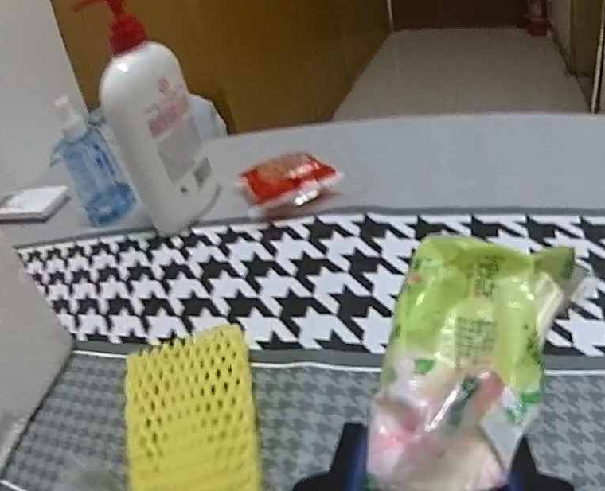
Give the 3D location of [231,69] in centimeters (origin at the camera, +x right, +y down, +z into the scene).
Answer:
(-25.4, -56.8, 151.2)

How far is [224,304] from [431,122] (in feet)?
0.829

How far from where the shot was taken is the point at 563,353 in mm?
205

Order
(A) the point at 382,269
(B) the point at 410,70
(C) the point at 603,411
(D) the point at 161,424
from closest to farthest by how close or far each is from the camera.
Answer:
1. (C) the point at 603,411
2. (D) the point at 161,424
3. (A) the point at 382,269
4. (B) the point at 410,70

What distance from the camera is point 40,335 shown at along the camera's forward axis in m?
0.284

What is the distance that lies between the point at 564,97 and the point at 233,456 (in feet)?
8.087

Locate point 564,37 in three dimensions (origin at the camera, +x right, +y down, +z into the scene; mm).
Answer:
(1480, -1338, 2470)

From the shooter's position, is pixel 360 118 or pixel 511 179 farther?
pixel 360 118

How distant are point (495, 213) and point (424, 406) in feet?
0.762

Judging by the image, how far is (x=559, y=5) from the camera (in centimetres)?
251.3

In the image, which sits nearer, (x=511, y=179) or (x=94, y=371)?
(x=94, y=371)

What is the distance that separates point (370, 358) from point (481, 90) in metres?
2.429

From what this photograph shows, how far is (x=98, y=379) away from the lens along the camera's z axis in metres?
0.285

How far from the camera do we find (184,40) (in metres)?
1.395

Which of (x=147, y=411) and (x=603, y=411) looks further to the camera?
(x=147, y=411)

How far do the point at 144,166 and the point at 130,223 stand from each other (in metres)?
0.098

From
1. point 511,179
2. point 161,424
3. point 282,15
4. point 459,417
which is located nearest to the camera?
point 459,417

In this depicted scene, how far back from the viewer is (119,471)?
0.742ft

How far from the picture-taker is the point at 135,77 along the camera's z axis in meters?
0.319

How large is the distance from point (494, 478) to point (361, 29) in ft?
10.043

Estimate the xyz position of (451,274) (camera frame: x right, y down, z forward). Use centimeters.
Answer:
(3.7, 0.7, 11.6)

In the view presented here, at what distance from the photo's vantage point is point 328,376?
0.774ft

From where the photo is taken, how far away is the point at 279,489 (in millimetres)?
194
